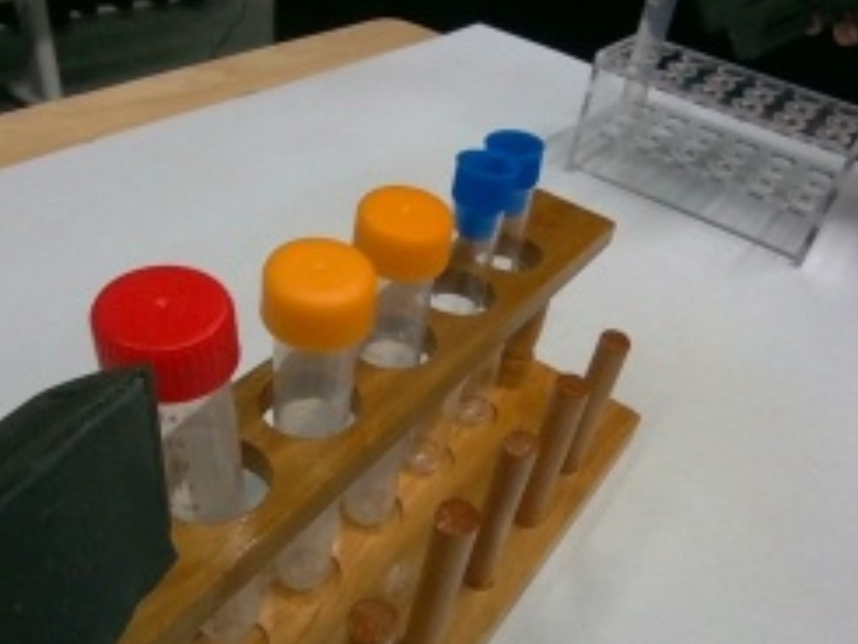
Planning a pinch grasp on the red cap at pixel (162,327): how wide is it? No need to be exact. approximately 2 cm
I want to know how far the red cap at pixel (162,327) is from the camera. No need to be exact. approximately 12 cm
